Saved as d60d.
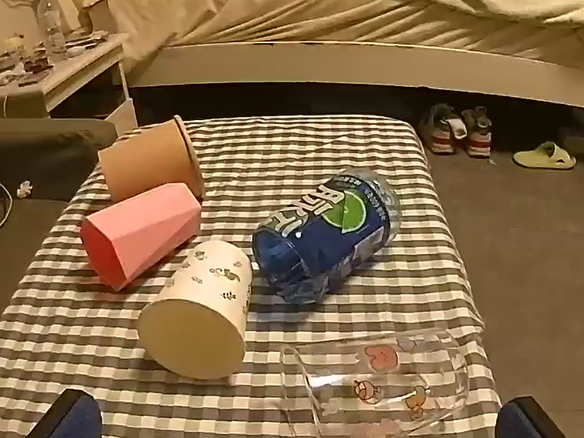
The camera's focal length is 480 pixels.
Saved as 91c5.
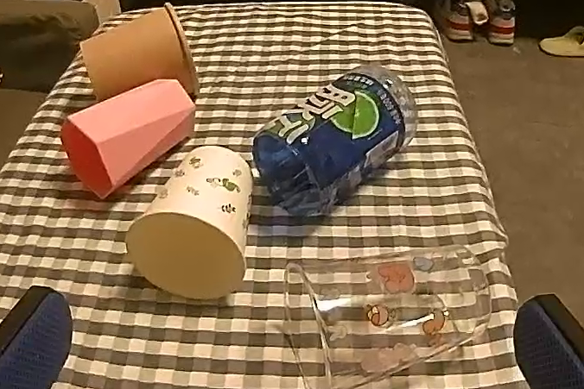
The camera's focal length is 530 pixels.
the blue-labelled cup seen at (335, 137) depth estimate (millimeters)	341
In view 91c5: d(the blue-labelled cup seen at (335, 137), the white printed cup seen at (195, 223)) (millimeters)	110
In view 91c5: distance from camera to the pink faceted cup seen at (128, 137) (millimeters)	369
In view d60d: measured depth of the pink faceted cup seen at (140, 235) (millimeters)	362
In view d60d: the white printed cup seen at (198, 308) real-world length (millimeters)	96
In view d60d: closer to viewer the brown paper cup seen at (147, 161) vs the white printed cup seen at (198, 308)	white printed cup
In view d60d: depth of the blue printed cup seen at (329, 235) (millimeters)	336
